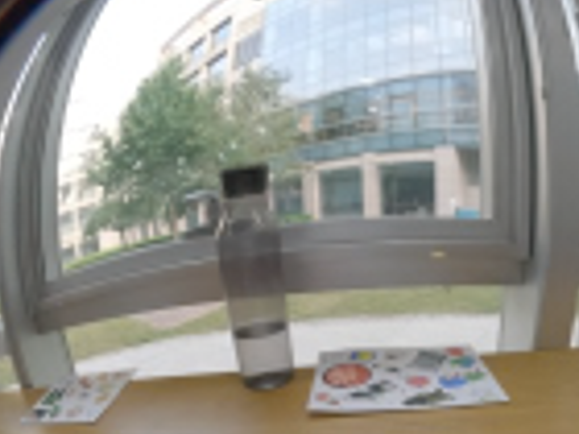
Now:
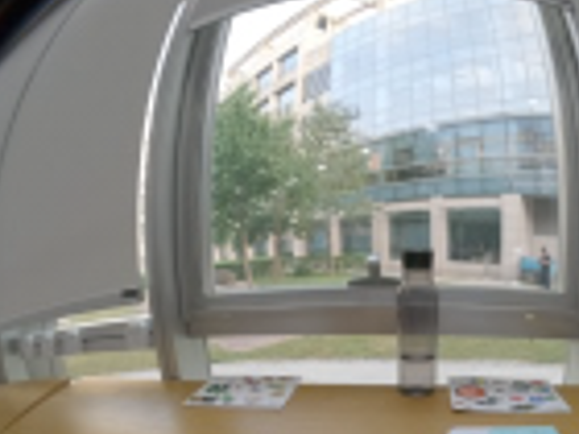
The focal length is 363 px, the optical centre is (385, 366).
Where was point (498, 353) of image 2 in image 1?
[402, 311]
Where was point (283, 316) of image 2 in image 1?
[113, 293]
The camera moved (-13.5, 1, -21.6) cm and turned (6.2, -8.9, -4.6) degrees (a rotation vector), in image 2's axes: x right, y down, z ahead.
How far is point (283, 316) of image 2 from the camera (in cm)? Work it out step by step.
Match in image 1: (113, 293)
Lens distortion: too large to triangulate
Depth by eye ≈ 73.2 cm
